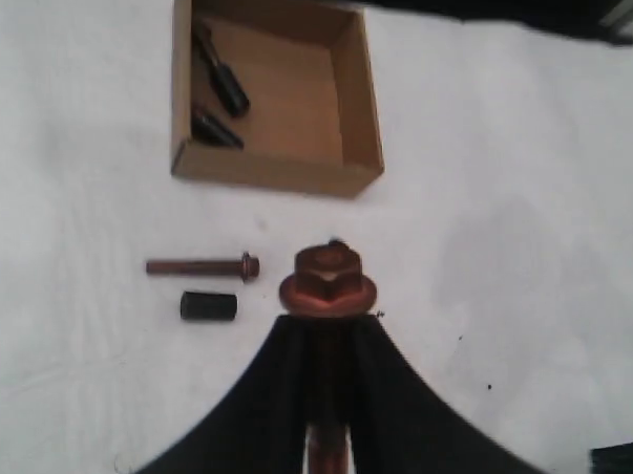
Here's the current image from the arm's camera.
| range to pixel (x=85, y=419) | 27.8 centimeters |
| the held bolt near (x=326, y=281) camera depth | 10.1 centimeters |
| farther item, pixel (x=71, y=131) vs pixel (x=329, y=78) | pixel (x=329, y=78) |
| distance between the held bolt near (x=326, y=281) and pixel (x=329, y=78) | 33.8 centimeters |
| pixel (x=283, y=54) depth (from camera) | 39.7 centimeters |
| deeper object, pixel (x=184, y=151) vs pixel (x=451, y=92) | pixel (x=451, y=92) |
